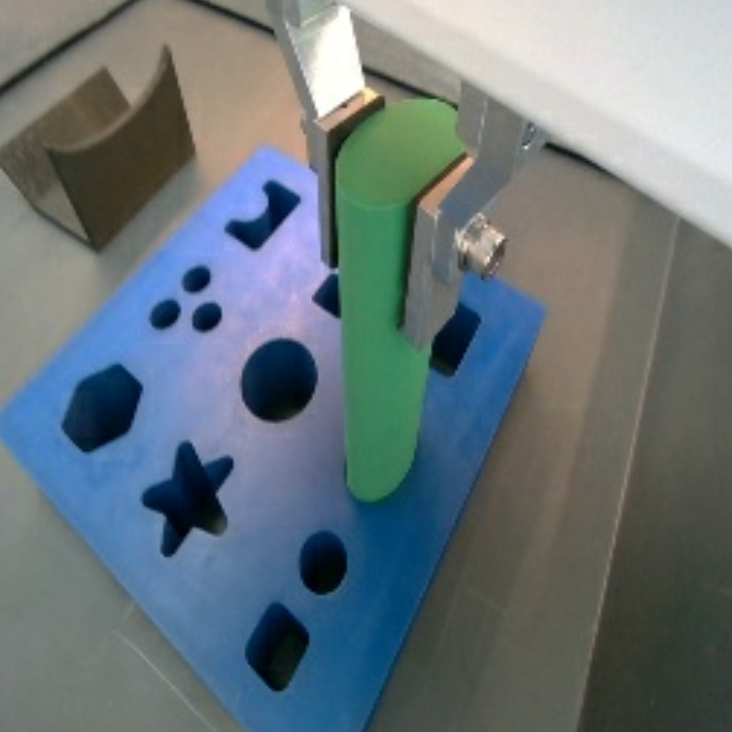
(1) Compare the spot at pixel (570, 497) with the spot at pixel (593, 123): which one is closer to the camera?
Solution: the spot at pixel (593, 123)
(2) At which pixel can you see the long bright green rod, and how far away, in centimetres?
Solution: (389, 316), 14.4 centimeters
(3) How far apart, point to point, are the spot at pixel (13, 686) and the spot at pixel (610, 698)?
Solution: 30.3 centimeters
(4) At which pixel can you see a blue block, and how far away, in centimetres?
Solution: (164, 403), 25.1 centimeters
